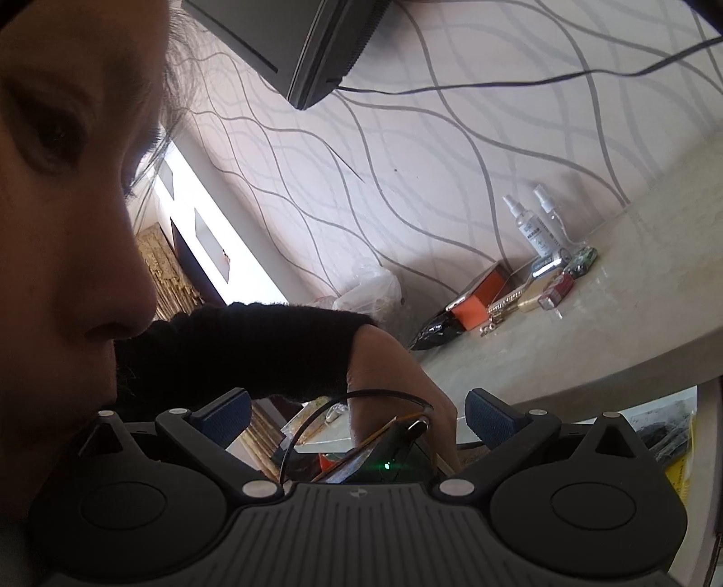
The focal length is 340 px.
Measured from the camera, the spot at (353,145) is 67.7cm away.
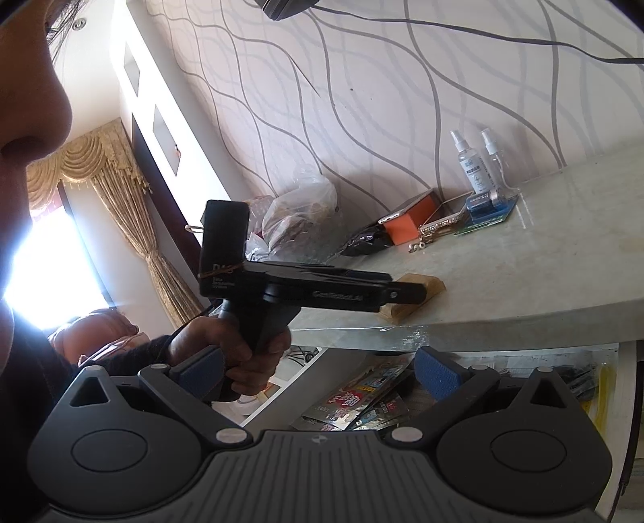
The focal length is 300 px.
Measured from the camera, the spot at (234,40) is 66.8cm away.
